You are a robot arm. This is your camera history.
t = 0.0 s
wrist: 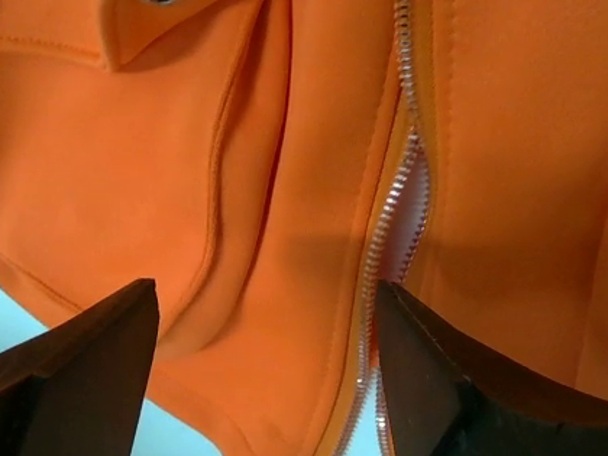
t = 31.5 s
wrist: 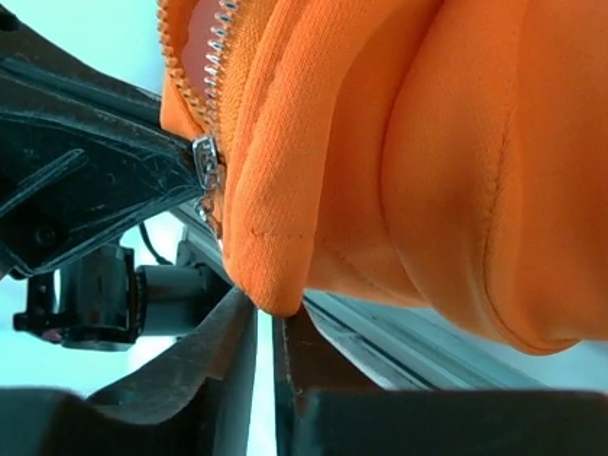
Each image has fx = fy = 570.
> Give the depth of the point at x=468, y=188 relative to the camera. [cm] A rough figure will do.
12
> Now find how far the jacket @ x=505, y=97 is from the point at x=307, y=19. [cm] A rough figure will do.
5
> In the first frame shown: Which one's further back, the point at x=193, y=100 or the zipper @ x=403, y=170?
point at x=193, y=100
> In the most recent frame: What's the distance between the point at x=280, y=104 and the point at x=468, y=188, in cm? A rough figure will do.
5
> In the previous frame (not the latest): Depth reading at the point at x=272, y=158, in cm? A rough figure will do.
18
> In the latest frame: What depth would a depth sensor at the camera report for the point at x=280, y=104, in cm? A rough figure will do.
10
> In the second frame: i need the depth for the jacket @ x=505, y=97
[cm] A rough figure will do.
11
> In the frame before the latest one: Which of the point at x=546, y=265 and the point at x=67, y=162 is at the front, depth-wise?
point at x=546, y=265
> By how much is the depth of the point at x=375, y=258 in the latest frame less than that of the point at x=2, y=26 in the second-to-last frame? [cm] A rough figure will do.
8
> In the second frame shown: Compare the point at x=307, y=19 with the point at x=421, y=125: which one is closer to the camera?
point at x=307, y=19
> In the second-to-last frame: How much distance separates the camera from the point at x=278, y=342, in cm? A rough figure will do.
21
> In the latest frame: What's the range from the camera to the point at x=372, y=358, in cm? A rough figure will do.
30
